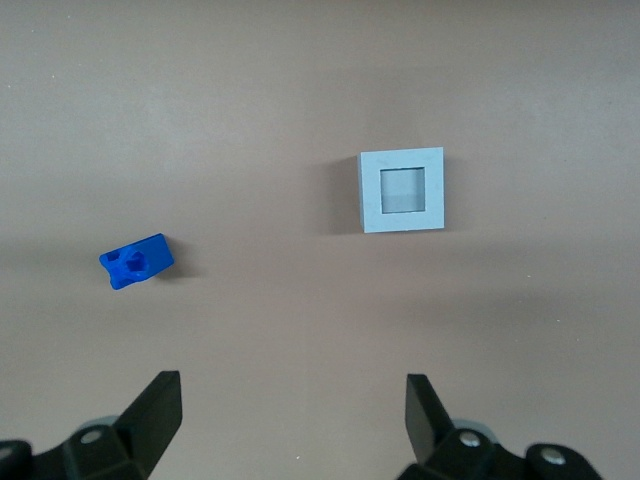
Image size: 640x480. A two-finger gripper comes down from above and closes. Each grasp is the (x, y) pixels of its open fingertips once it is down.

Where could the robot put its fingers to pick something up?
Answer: [[108, 246], [158, 277]]

